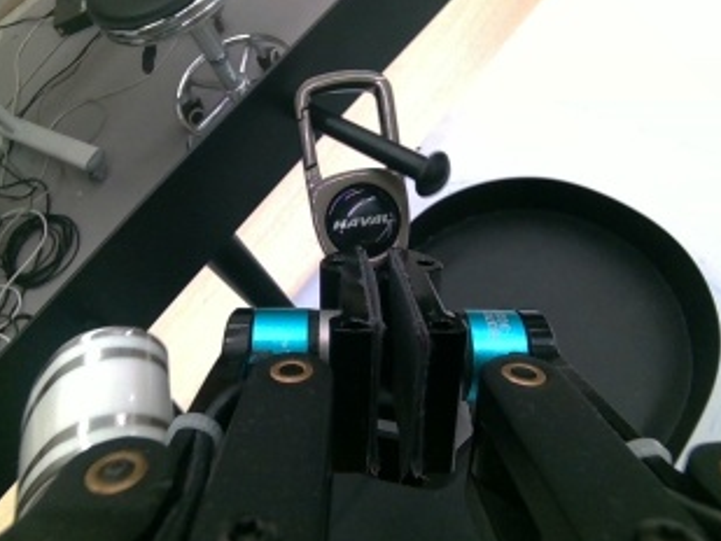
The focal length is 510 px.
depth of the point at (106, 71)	1558 millimetres
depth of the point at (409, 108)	369 millimetres
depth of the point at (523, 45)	371 millimetres
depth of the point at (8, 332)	1163 millimetres
